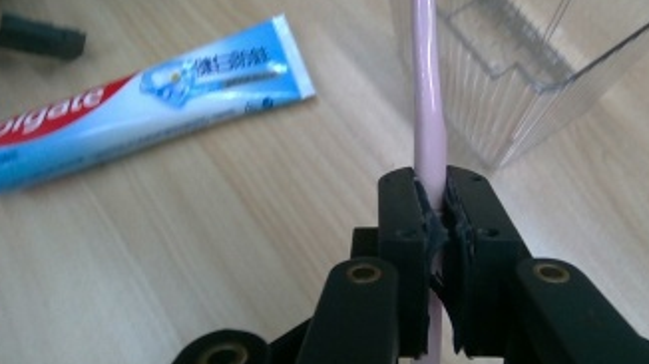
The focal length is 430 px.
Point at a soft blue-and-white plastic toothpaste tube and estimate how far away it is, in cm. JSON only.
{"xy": [241, 76], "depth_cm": 25.2}
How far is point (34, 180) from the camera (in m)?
0.244
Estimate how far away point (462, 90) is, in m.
0.204
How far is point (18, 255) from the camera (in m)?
0.248
